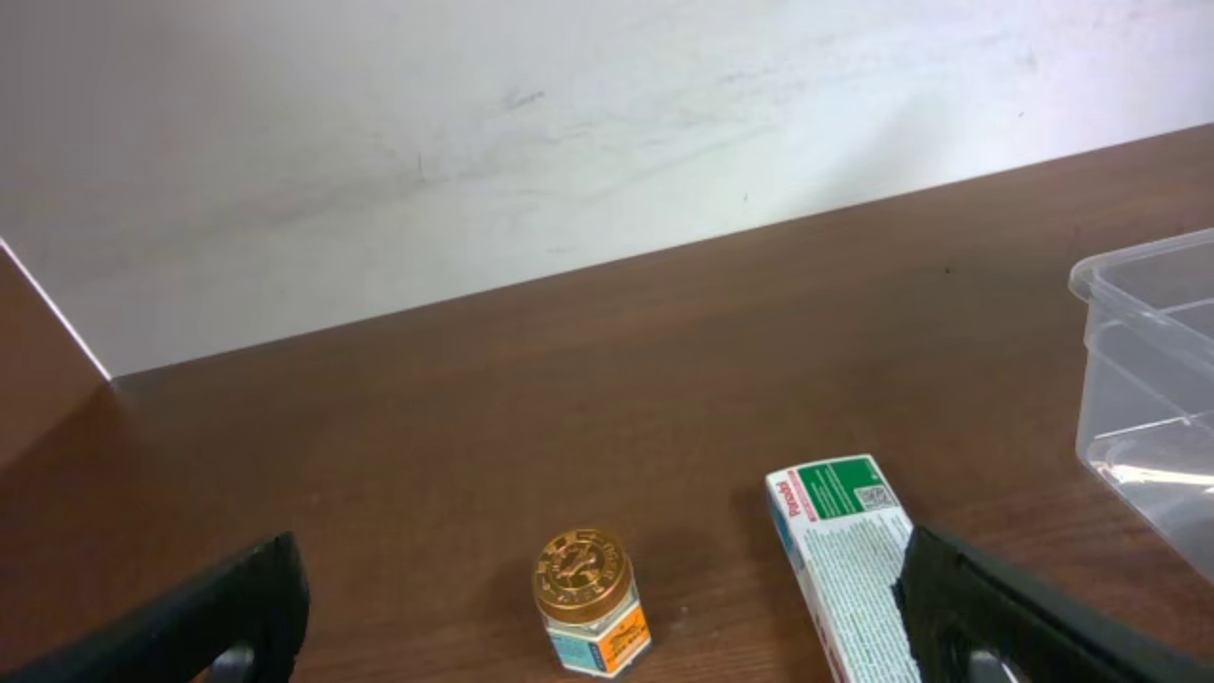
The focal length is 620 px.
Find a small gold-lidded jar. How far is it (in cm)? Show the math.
Position in the image: (583, 585)
Endpoints: (542, 617), (636, 592)
Span in the image = sqrt((636 - 542)^2 + (617 - 592)^2) = 97 px
Real span ≈ 3.8 cm
Depth = focal length * real span / span in the image = 620 * 3.8 / 97 = 24.3 cm
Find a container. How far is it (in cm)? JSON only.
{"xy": [1144, 285], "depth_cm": 25.8}
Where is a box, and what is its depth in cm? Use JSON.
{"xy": [837, 511], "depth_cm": 26.7}
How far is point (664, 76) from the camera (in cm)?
55.4
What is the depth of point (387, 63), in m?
0.54
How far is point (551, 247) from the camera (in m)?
0.63
